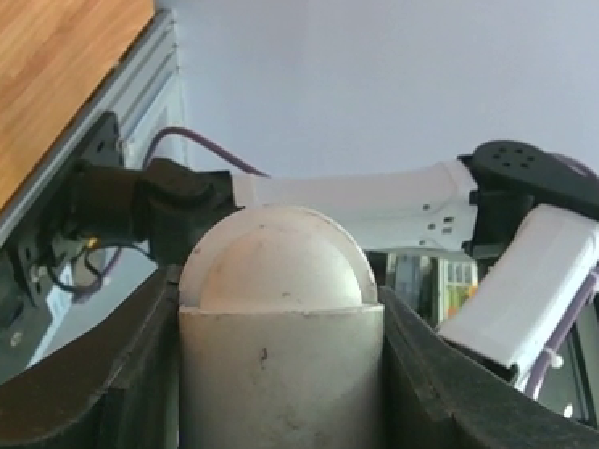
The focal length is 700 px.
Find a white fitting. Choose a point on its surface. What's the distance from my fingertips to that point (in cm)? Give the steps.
Where the fingertips would meet: at (278, 287), depth ~ 14.9 cm
White fitting: at (280, 313), depth ~ 10.3 cm
Ahead = object depth - fingertip depth = 10.3 - 14.9 = -4.6 cm
Right of the fingertips ~ 0.1 cm
Down from the fingertips ~ -0.2 cm
Distance = sqrt(ahead**2 + right**2 + down**2) = sqrt((-4.6)**2 + 0.1**2 + (-0.2)**2) = 4.6 cm
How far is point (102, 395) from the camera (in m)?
0.081
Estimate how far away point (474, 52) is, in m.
0.771
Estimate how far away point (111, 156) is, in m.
0.649
